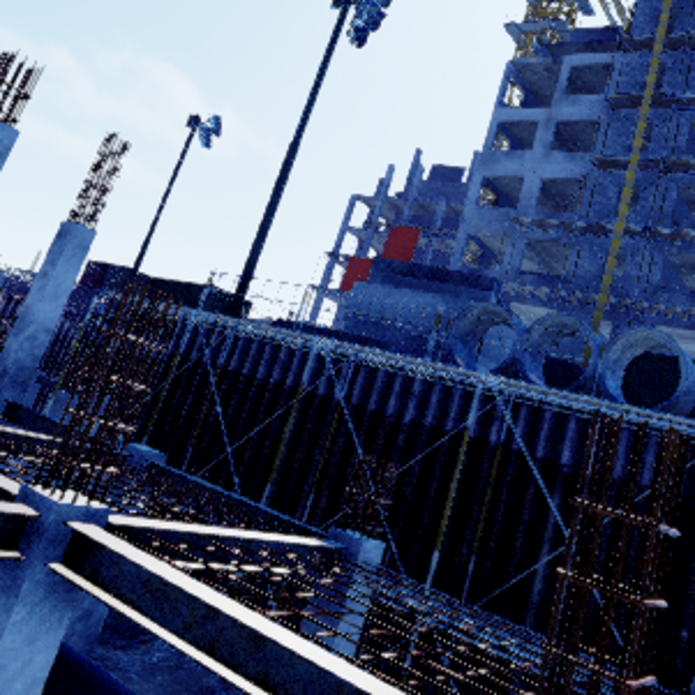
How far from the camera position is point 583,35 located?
5297cm

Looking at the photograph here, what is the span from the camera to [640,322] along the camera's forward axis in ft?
123

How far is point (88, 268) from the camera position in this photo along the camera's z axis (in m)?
61.6

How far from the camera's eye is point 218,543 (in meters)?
8.98

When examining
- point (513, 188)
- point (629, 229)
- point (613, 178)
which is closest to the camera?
point (629, 229)

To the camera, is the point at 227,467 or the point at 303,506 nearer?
the point at 303,506

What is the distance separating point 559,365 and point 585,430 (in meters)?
4.05

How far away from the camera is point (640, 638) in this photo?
4.33 metres

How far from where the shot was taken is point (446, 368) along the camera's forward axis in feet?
46.5

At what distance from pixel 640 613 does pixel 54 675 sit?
796 centimetres

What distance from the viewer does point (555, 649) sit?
441 centimetres

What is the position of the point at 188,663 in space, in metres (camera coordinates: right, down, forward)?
(-2.80, 5.50, 14.91)

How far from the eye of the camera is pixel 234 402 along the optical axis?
63.0 ft

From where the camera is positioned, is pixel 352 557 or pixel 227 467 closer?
pixel 352 557

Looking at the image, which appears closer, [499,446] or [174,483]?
[174,483]

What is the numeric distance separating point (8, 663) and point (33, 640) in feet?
0.77

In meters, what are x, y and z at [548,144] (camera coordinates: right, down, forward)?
(12.40, -12.56, 43.22)

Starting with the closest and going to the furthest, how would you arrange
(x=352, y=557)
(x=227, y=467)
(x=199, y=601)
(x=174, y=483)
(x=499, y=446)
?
1. (x=199, y=601)
2. (x=352, y=557)
3. (x=174, y=483)
4. (x=499, y=446)
5. (x=227, y=467)

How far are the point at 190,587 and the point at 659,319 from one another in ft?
116

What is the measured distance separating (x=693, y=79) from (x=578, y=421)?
1318 inches

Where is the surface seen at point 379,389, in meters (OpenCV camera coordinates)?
(0.77, 0.79, 16.88)

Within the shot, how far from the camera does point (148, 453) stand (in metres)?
14.2

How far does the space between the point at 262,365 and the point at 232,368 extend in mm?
996
